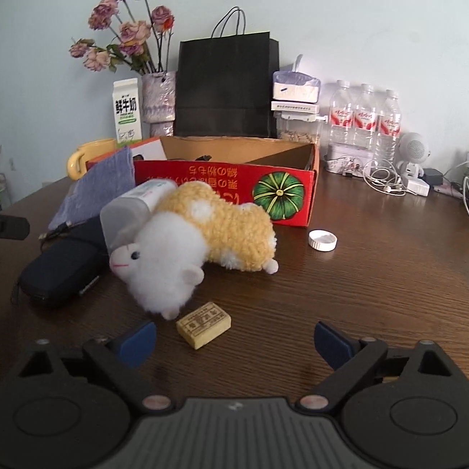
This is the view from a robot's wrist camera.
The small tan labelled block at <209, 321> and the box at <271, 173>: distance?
0.182 meters
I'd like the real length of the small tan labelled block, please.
0.034 meters
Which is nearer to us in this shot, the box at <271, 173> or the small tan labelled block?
the small tan labelled block
